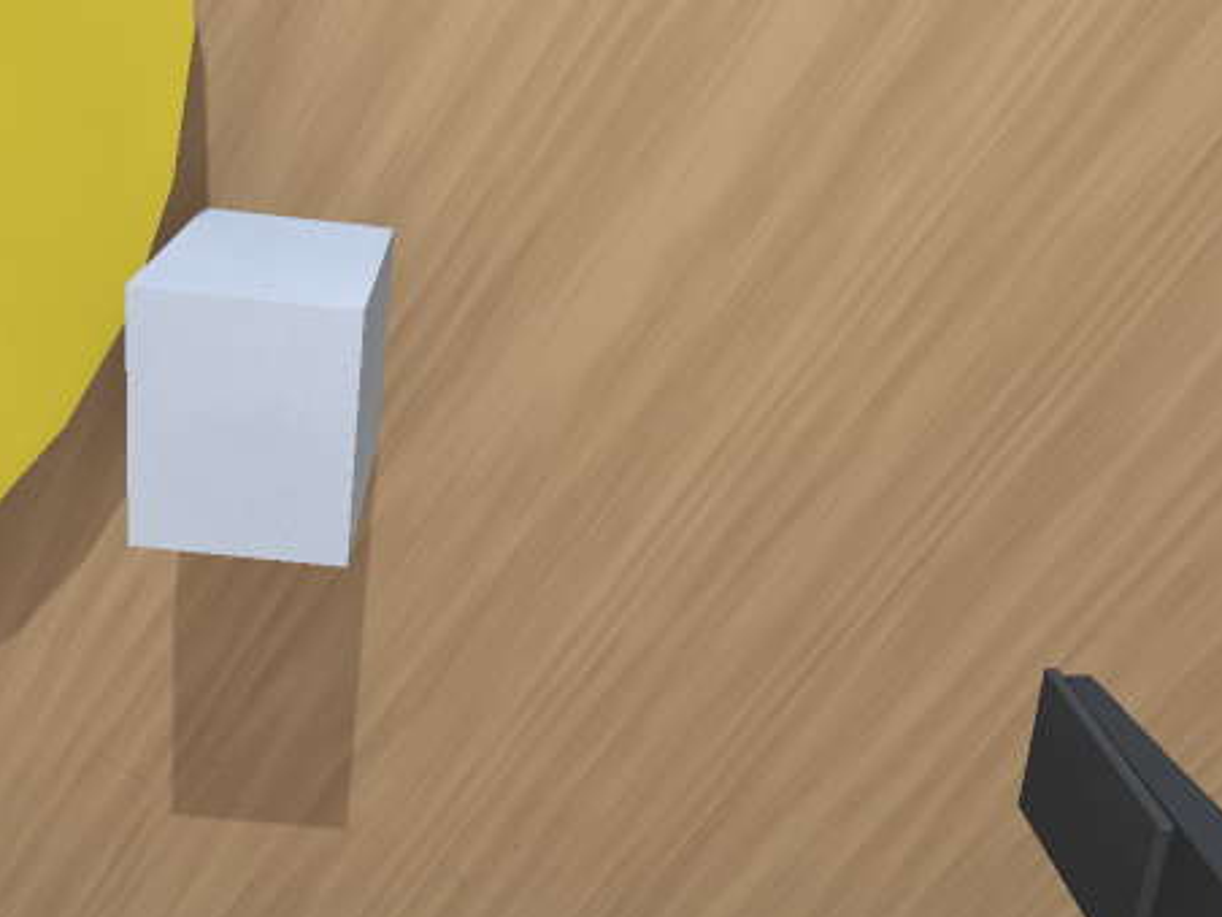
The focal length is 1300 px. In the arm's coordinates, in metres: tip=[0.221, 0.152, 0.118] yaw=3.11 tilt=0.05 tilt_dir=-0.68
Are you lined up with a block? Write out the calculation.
Block: at (255, 385)
Going straight down, the gripper lands at: (496, 358)
Error right in the picture ≈ -0.032 m
Error up in the picture ≈ 0.013 m (measured in the arm's xy plane; from this camera angle, the point appears below the landing spot)
Picture right, in the arm's axes = (cos(yaw), sin(yaw)) = (cos(3.11), sin(3.11)) = (-1.000, 0.032)
Picture up, in the arm's axes = (-sin(yaw), cos(yaw)) = (-0.032, -1.000)
Move = error right * picture right + error up * picture up = -0.032 * (-1.000, 0.032) + 0.013 * (-0.032, -1.000) = (0.032, -0.014) m
Goal = tip + move = (0.221, 0.152) + (0.032, -0.014) = (0.253, 0.138) m
Distance to move = sqrt(0.032^2 + (-0.014)^2) = 0.035 m
Lined up (within 0.02 m)? 0.035 >= 0.02, so no
